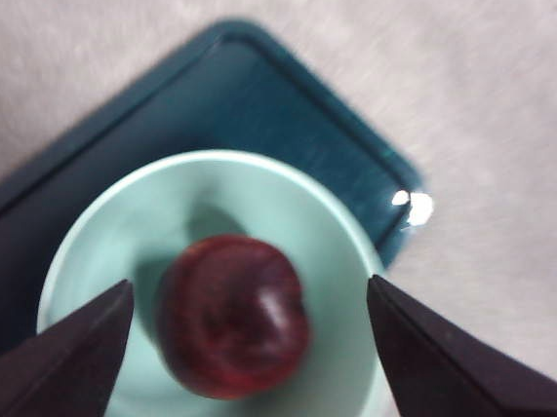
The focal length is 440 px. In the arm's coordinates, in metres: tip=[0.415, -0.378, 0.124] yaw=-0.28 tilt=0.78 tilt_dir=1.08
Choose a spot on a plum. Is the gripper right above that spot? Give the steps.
Plum: at (233, 316)
Going straight down, the gripper lands at: (233, 308)
Gap right in the picture ~ 0.000 m
Gap up in the picture ~ -0.002 m
Picture right, in the arm's axes = (cos(yaw), sin(yaw)) = (cos(-0.28), sin(-0.28)) = (0.961, -0.276)
Picture up, in the arm's axes = (-sin(yaw), cos(yaw)) = (0.276, 0.961)
Move = gap right * picture right + gap up * picture up = 0.000 * (0.961, -0.276) + (-0.002) * (0.276, 0.961) = (-0.001, -0.002) m
New position = tip + move = (0.415, -0.378) + (-0.001, -0.002) = (0.414, -0.380) m
Distance to move = sqrt((-0.001)**2 + (-0.002)**2) = 0.002 m
Lined up (within 0.02 m)? 0.002 < 0.02, so yes
